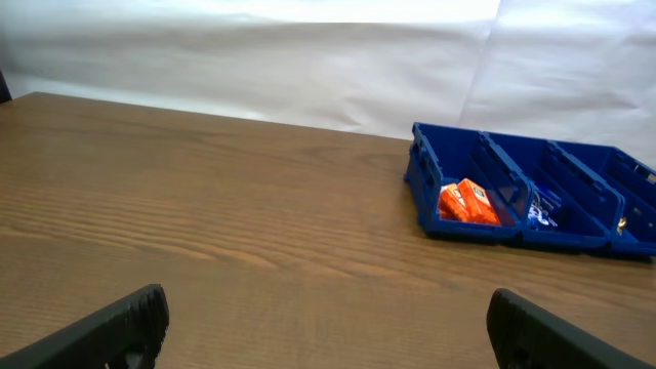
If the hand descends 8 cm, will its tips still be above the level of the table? yes
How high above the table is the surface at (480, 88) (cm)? 11.1 cm
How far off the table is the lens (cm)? 24.5 cm
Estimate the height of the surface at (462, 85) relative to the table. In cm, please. 11.2 cm
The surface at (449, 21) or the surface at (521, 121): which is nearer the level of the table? the surface at (521, 121)
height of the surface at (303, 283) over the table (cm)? 0.0 cm
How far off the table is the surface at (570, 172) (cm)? 6.8 cm
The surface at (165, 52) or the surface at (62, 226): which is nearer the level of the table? the surface at (62, 226)
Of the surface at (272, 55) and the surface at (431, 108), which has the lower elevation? the surface at (431, 108)
